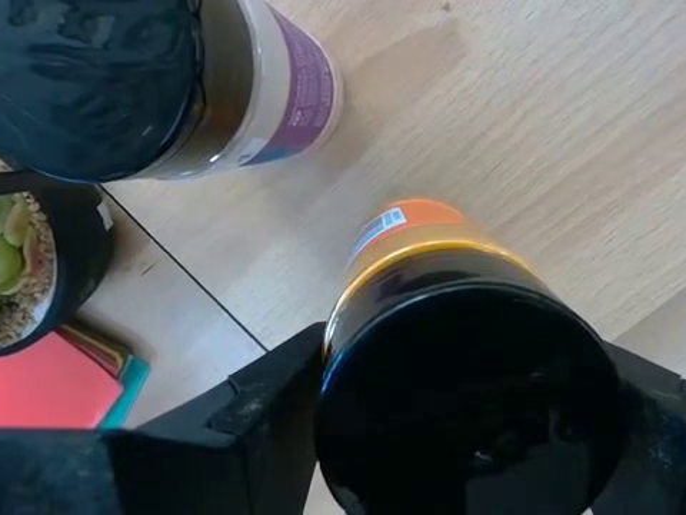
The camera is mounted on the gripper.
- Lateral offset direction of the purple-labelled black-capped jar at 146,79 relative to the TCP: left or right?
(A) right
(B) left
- B
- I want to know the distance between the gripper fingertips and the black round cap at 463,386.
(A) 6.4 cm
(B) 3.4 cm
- B
